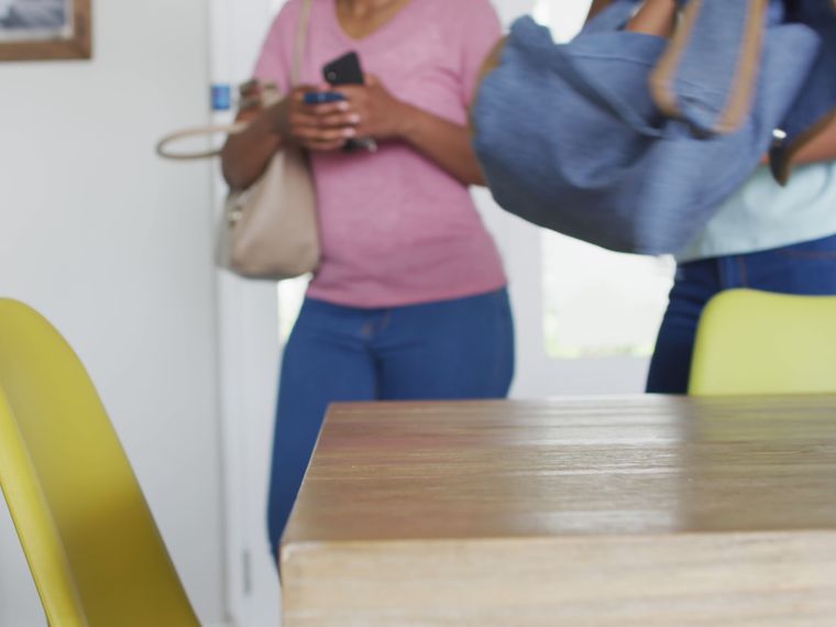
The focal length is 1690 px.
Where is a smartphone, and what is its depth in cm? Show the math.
Location: (349, 76)
Endpoints: (342, 56), (362, 149)
Size in the image = √((362 - 342)² + (149 - 56)²) = 95 px
Actual size ≈ 14.4 cm
Distance from the camera = focal length × actual size / size in the image = 1690 × 14.4 / 95 = 256.2 cm
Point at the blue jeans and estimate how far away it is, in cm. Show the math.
Location: (381, 371)
Endpoints: (274, 428), (507, 304)
Size in the image = √((507 - 274)² + (428 - 304)²) = 264 px
Actual size ≈ 40.3 cm
Distance from the camera = focal length × actual size / size in the image = 1690 × 40.3 / 264 = 258.0 cm
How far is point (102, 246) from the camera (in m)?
3.705
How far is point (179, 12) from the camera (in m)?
3.679
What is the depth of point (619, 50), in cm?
187.6
